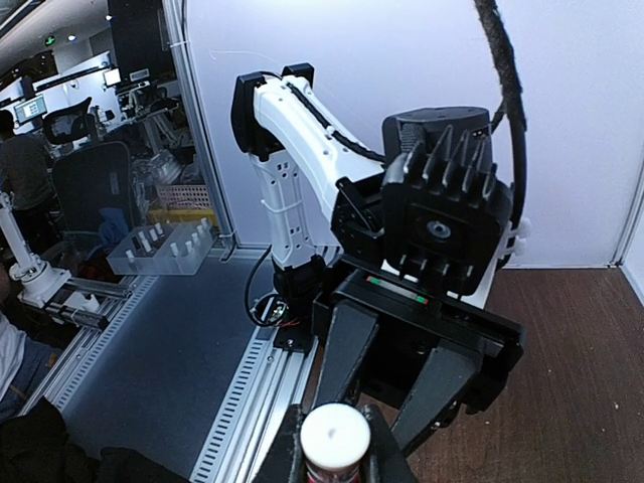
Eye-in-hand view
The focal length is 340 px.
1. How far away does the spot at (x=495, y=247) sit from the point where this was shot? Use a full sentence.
Seen from the camera, the spot at (x=495, y=247) lies at a depth of 85 mm.
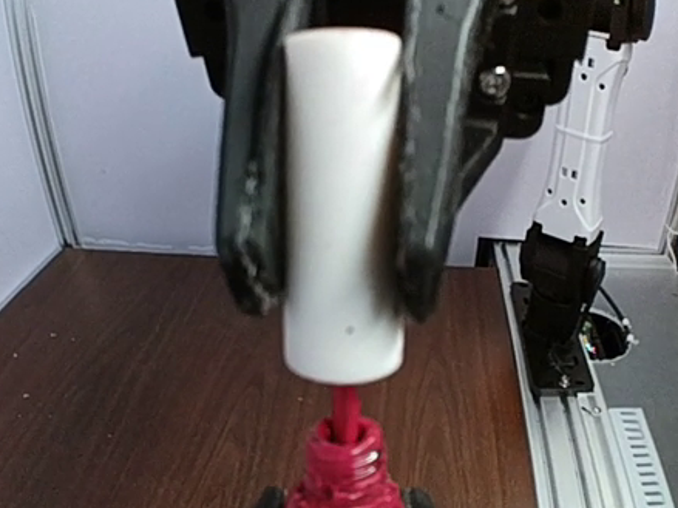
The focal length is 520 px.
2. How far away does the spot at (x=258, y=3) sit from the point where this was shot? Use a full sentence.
Seen from the camera, the spot at (x=258, y=3) lies at a depth of 70 mm.
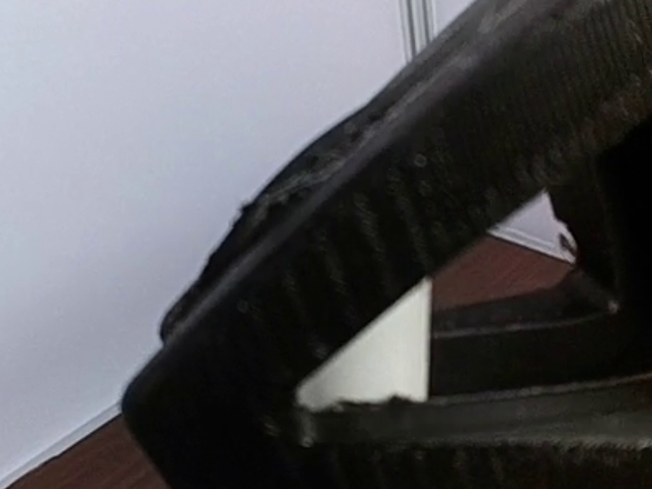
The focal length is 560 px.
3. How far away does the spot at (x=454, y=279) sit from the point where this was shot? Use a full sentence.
Seen from the camera, the spot at (x=454, y=279) lies at a depth of 666 mm.
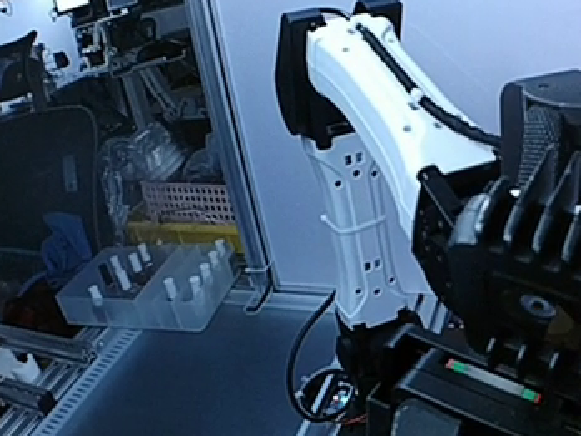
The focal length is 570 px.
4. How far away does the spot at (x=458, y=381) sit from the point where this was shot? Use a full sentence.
Seen from the camera, the spot at (x=458, y=381) lies at a depth of 148 mm.
